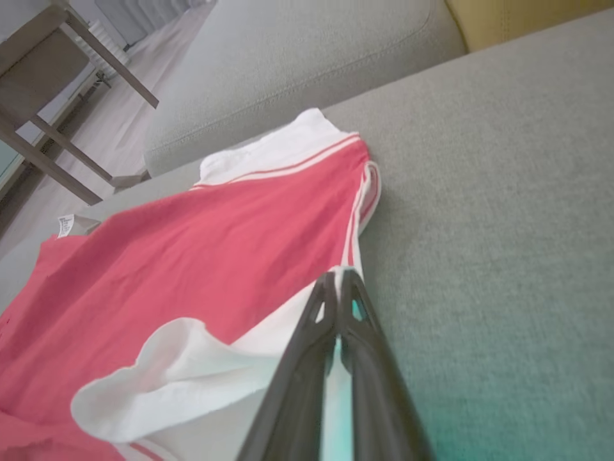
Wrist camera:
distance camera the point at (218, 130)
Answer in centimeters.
51.9
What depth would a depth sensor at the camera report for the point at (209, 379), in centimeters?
13.3
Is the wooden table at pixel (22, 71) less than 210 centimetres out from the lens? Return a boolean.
true
